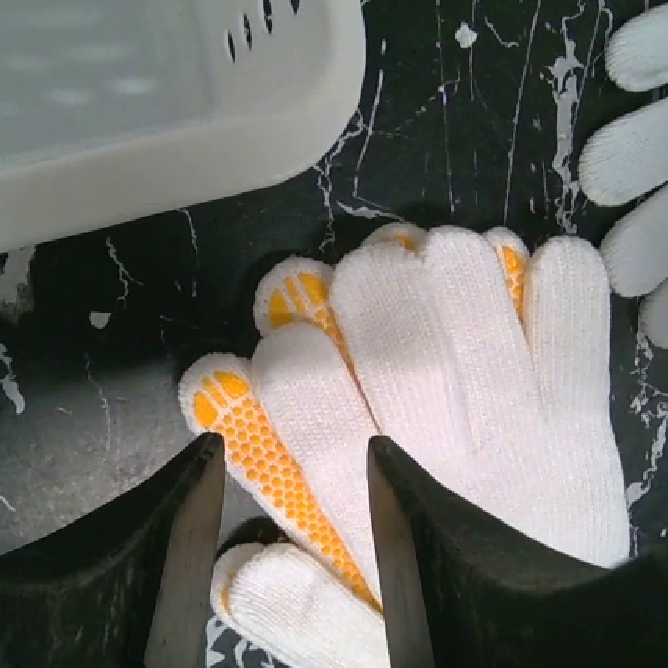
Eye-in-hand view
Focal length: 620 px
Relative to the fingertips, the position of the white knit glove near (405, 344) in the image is higher.
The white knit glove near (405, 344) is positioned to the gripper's right.
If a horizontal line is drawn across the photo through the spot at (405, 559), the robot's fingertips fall above it.
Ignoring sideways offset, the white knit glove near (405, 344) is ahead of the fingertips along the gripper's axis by 4.4 centimetres.
